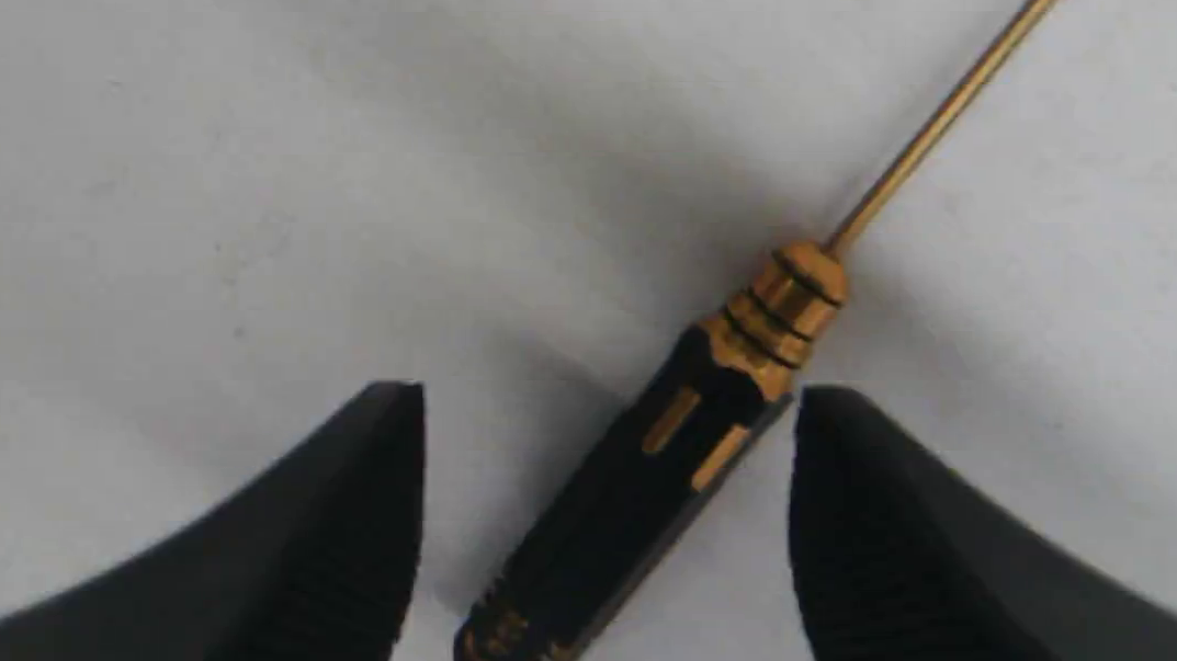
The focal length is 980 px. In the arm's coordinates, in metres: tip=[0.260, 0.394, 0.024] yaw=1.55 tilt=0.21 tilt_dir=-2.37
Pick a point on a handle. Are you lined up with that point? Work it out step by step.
Handle: pixel (656, 479)
Where the gripper would land: (638, 361)
Error right in the picture ≈ 0.004 m
Error up in the picture ≈ -0.013 m
Picture right, in the arm's axes = (cos(yaw), sin(yaw)) = (cos(1.55), sin(1.55)) = (0.021, 1.000)
Picture up, in the arm's axes = (-sin(yaw), cos(yaw)) = (-1.000, 0.021)
Move = error right × picture right + error up × picture up = 0.004 × (0.021, 1.000) + (-0.013) × (-1.000, 0.021) = (0.013, 0.004) m
New position = tip + move = (0.260, 0.394) + (0.013, 0.004) = (0.273, 0.398) m
Length of the move = √(0.013² + 0.004²) = 0.014 m
Lined up (within 0.02 m)? 0.014 < 0.02, so yes
